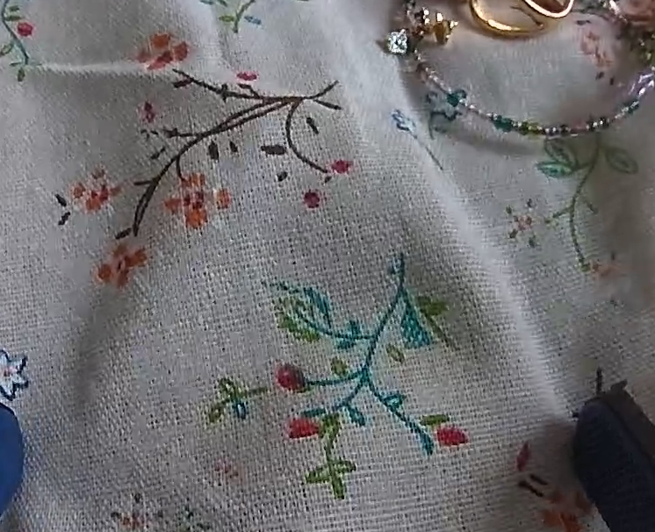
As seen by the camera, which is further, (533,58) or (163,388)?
(533,58)

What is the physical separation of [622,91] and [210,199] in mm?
93

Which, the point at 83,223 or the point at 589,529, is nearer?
the point at 589,529

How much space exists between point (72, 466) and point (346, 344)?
0.159ft

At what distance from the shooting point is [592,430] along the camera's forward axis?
0.297ft

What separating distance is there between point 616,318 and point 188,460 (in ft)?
0.251

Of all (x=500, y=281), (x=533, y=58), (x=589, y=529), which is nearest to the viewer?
(x=589, y=529)

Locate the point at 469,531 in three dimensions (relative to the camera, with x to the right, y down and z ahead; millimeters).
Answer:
(21, 40, 88)

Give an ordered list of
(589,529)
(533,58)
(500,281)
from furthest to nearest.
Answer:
(533,58) > (500,281) > (589,529)

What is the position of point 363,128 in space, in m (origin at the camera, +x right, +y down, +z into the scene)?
(0.007, -0.026, 0.122)

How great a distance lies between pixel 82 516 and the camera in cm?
8.9

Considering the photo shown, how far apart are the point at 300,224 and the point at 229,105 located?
0.030 m

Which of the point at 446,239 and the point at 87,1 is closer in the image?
the point at 446,239

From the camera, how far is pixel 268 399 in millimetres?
98

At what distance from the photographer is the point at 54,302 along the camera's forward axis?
0.105 meters

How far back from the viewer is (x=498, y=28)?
136 mm

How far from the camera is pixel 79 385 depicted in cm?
9.9

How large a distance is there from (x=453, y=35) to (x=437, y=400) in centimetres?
8.3

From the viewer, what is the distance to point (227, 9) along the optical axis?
135 mm

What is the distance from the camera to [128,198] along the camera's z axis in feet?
0.373

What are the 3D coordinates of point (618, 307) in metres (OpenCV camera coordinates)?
(0.053, 0.008, 0.107)

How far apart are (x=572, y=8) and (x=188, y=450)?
13.3 cm

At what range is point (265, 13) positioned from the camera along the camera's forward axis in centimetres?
13.5
